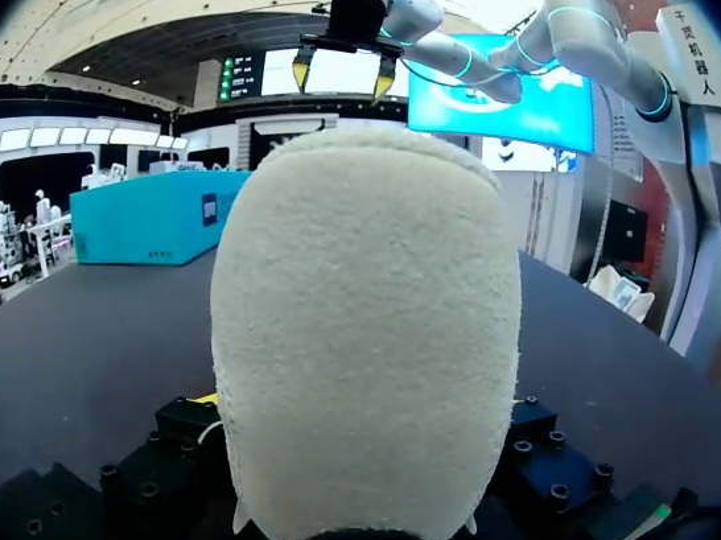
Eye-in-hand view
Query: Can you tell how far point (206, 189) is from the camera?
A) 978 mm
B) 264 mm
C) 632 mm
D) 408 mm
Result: D
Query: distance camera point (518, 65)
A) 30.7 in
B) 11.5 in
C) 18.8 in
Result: C
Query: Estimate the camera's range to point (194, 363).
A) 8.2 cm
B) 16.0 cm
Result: B
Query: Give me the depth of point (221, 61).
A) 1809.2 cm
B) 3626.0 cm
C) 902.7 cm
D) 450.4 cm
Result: D
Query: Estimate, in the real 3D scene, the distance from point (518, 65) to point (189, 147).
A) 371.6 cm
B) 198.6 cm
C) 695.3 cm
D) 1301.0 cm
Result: C
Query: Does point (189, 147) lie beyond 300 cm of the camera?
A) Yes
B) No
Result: A
